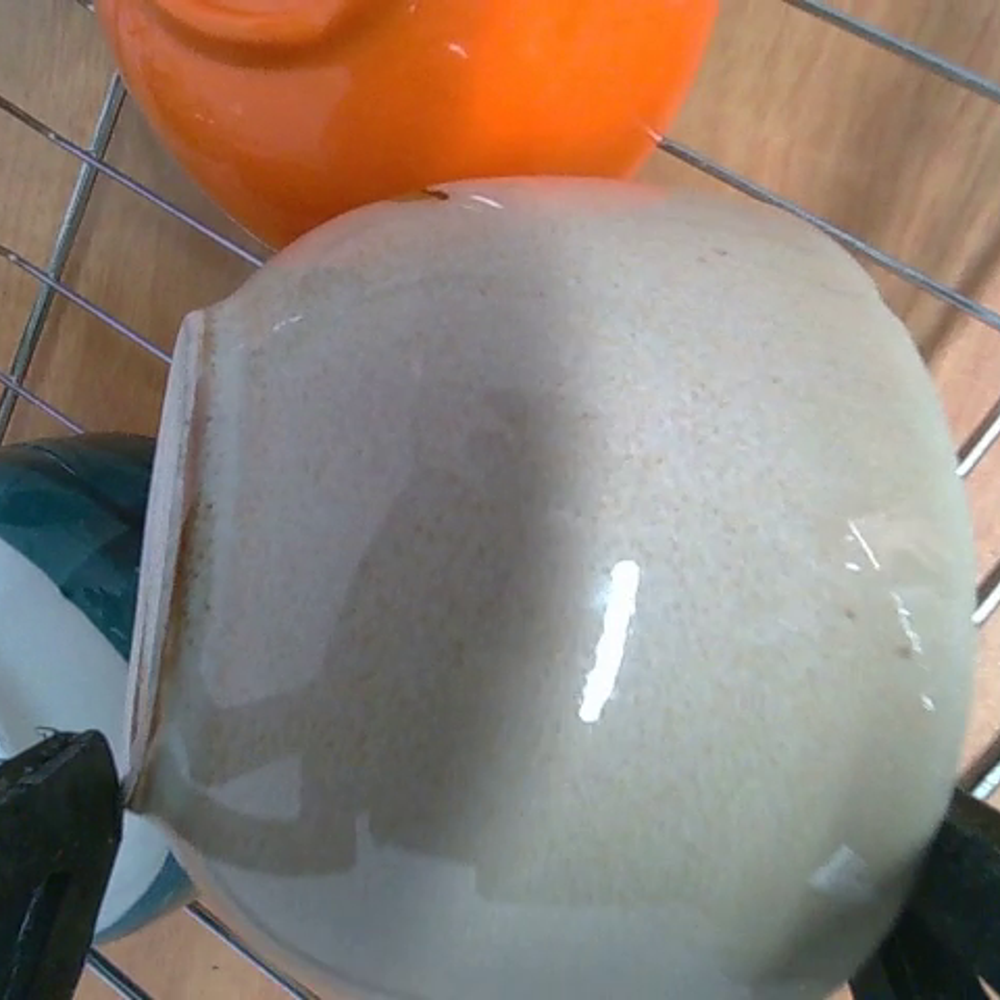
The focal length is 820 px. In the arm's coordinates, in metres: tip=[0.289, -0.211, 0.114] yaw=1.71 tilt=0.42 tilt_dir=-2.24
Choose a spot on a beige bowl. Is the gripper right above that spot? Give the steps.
Beige bowl: pixel (555, 651)
Spot straight below the gripper: (463, 782)
Error right in the picture ≈ 0.015 m
Error up in the picture ≈ 0.025 m
Picture right, in the arm's axes = (cos(yaw), sin(yaw)) = (cos(1.71), sin(1.71)) = (-0.139, 0.990)
Picture up, in the arm's axes = (-sin(yaw), cos(yaw)) = (-0.990, -0.139)
Move = error right × picture right + error up × picture up = 0.015 × (-0.139, 0.990) + 0.025 × (-0.990, -0.139) = (-0.027, 0.011) m
New position = tip + move = (0.289, -0.211) + (-0.027, 0.011) = (0.262, -0.200) m
Distance to move = √((-0.027)² + 0.011²) = 0.029 m
Lined up (within 0.02 m)? 0.029 ≥ 0.02, so no
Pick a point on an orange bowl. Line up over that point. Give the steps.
Orange bowl: pixel (305, 109)
Spot straight below the gripper: (463, 782)
Error right in the picture ≈ -0.035 m
Error up in the picture ≈ 0.086 m
Picture right, in the arm's axes = (cos(yaw), sin(yaw)) = (cos(1.71), sin(1.71)) = (-0.139, 0.990)
Picture up, in the arm's axes = (-sin(yaw), cos(yaw)) = (-0.990, -0.139)
Move = error right × picture right + error up × picture up = -0.035 × (-0.139, 0.990) + 0.086 × (-0.990, -0.139) = (-0.080, -0.047) m
New position = tip + move = (0.289, -0.211) + (-0.080, -0.047) = (0.209, -0.258) m
Distance to move = √((-0.080)² + (-0.047)²) = 0.093 m
Lined up before the move (within 0.02 m)? 0.093 ≥ 0.02, so no
